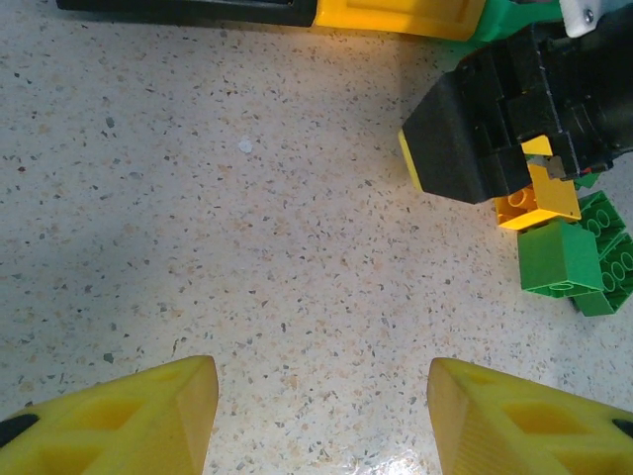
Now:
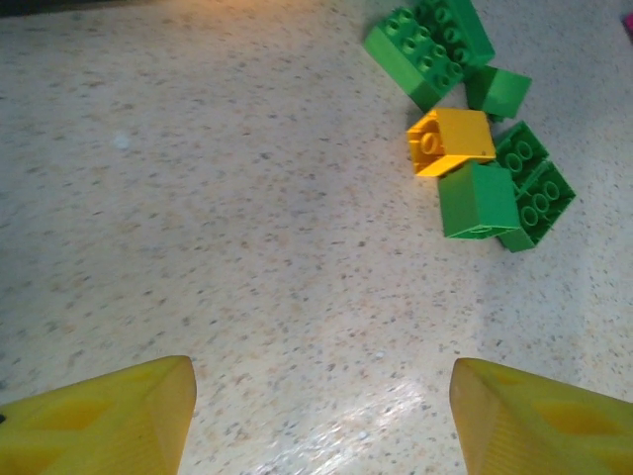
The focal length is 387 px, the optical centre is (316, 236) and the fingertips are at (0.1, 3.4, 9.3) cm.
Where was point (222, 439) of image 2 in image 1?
[304, 456]
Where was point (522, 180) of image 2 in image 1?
[602, 246]
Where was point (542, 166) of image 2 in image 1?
[619, 236]
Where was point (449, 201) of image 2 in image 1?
[530, 255]
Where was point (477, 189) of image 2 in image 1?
[566, 245]
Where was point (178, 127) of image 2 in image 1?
[296, 142]
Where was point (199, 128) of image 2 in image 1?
[313, 146]
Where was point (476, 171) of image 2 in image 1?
[564, 228]
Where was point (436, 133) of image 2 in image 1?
[527, 188]
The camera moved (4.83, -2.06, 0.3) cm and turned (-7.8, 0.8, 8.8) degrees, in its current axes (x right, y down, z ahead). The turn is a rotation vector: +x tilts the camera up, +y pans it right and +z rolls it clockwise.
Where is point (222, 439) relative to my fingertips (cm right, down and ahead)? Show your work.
Match in image 1: (304, 456)
Lens distortion: small
Without the rotation = (304, 456) rotated by (7.8, -0.8, -8.8) degrees = (327, 391)
Disparity in x = 327 − 222 = 105 px
Pixels from centre = 327 − 316 = 11 px
Depth = (focal length × move right − pixels from centre × move ahead) ÷ disparity = (387 × 4.83 − 11 × 0.3) ÷ 105 = (1869.21 − 3.3) ÷ 105 = 1865.91 ÷ 105 = 17.8 cm
Right of the camera = (x − centre x) × depth ÷ focal length = (222 − 316) × 17.8 ÷ 387 = -4.3 cm
Down from the camera = (y − centre y) × depth ÷ focal length = (439 − 236) × 17.8 ÷ 387 = 9.3 cm
Offset = (right, down, depth) − fingertips = (-4.3, 9.3, 17.8) − (0.1, 3.4, 9.3) = (-4.4, 5.9, 8.5) cm
Between the fingers? no
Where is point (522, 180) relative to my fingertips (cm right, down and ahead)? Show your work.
Match in image 1: (602, 246)
Lens distortion: small
Without the rotation = (602, 246) rotated by (7.8, -0.8, -8.8) degrees = (592, 150)
Disparity in x = 592 − 522 = 70 px
Pixels from centre = 592 − 316 = 276 px
Depth = (focal length × move right − pixels from centre × move ahead) ÷ disparity = (387 × 4.83 − 276 × 0.3) ÷ 70 = (1869.21 − 82.8) ÷ 70 = 1786.41 ÷ 70 = 25.5 cm
Right of the camera ≈ 13.7 cm
Down from the camera ≈ -3.8 cm
Offset = (right, down, depth) − fingertips = (13.7, -3.8, 25.5) − (0.1, 3.4, 9.3) = (13.6, -7.2, 16.2) cm
Between the fingers? no
